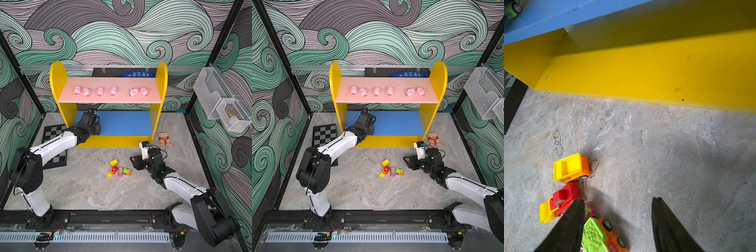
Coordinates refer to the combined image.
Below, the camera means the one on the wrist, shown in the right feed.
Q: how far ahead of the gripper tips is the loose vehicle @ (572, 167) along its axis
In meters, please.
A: 0.093
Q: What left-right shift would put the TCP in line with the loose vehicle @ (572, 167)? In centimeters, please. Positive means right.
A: -6.3
